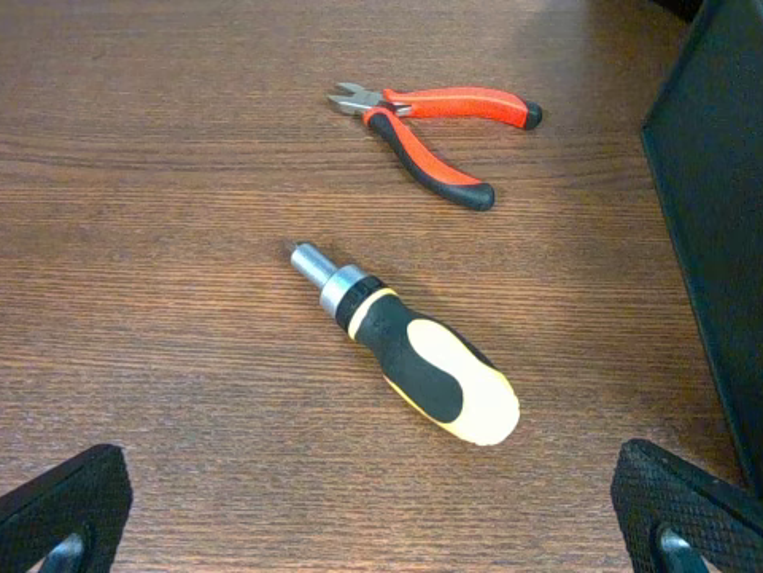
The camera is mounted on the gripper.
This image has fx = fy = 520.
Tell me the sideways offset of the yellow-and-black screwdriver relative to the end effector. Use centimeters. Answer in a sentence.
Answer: Lining my fingers up with the yellow-and-black screwdriver takes a sideways move of 2.3 centimetres to the right.
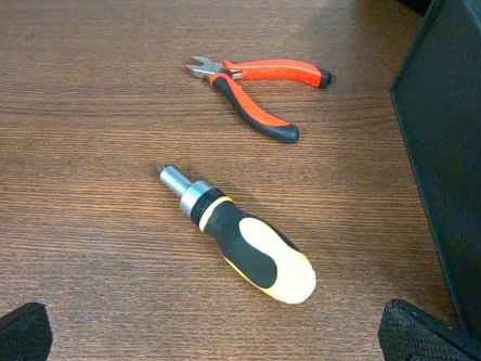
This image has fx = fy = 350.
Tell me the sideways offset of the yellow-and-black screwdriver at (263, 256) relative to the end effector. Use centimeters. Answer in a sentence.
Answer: Lining my fingers up with the yellow-and-black screwdriver takes a sideways move of 2.3 centimetres to the right.
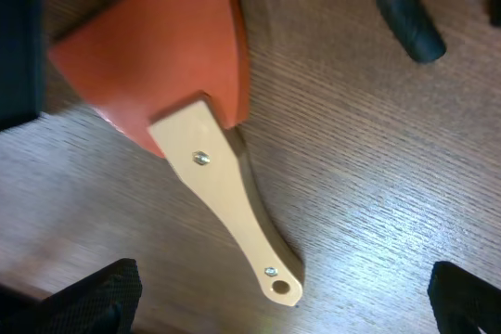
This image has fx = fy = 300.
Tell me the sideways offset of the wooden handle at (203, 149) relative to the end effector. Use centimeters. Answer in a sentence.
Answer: Lining my fingers up with the wooden handle takes a sideways move of 3.9 centimetres to the left.
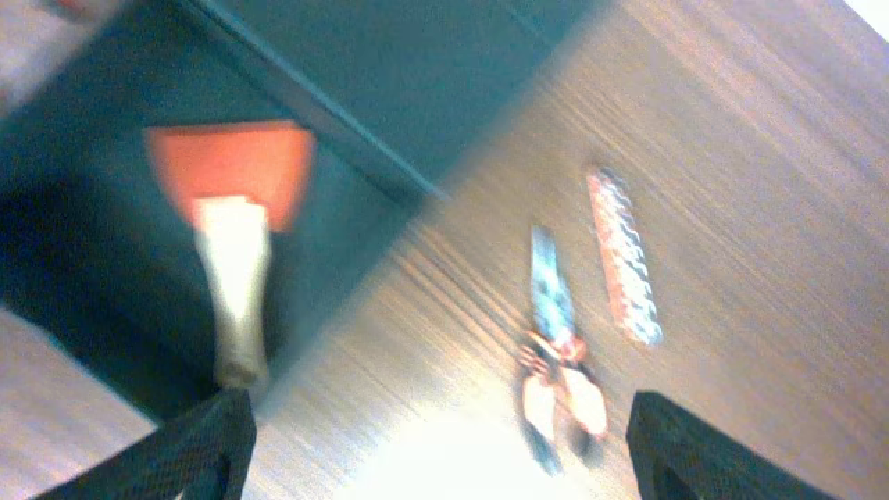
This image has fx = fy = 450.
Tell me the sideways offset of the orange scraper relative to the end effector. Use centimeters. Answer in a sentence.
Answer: Lining my fingers up with the orange scraper takes a sideways move of 14.3 centimetres to the left.
